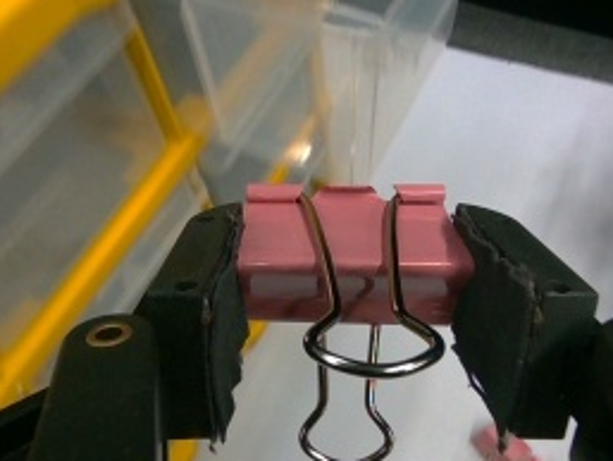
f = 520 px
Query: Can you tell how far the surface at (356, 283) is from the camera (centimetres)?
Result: 9.4 cm
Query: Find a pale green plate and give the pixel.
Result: I can't see the pale green plate here.
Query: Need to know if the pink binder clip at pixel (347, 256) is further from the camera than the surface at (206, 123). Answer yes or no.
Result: no
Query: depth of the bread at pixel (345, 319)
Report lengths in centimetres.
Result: I'd need a view that shows the bread, and this one doesn't.
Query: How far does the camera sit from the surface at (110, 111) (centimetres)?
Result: 19.6 cm
